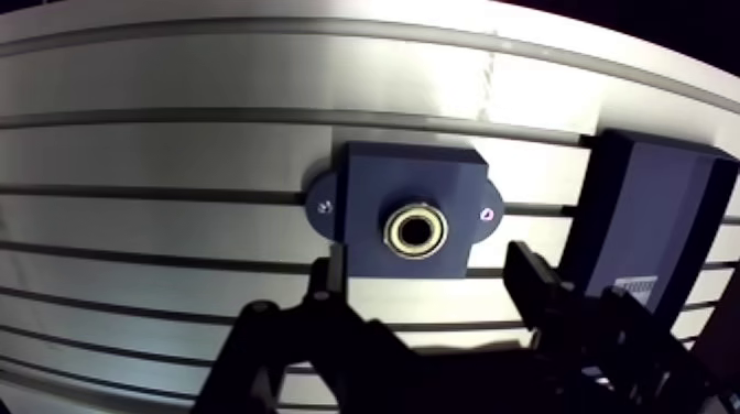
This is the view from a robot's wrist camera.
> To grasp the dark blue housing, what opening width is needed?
77 millimeters
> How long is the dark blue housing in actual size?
119 millimeters
